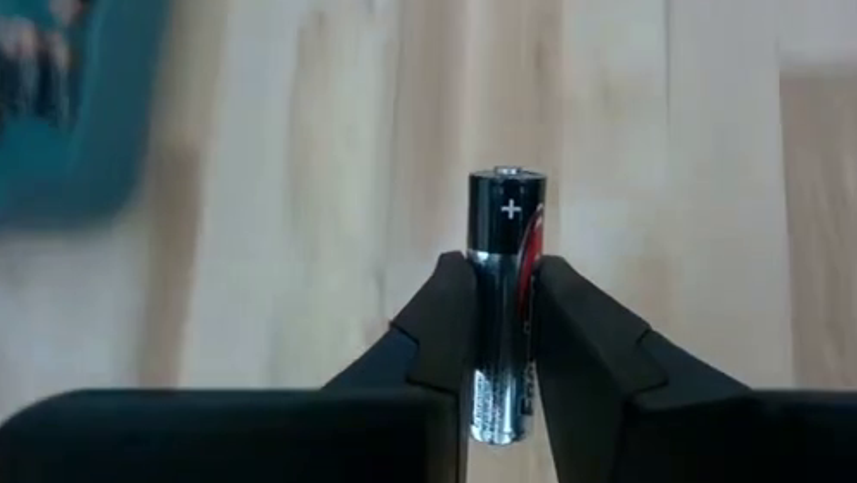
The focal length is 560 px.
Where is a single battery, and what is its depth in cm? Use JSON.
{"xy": [509, 299], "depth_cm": 9.3}
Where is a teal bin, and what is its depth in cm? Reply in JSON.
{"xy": [26, 56], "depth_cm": 29.8}
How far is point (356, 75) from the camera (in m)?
0.267
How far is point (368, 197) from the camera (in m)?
0.254
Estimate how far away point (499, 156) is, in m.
0.244
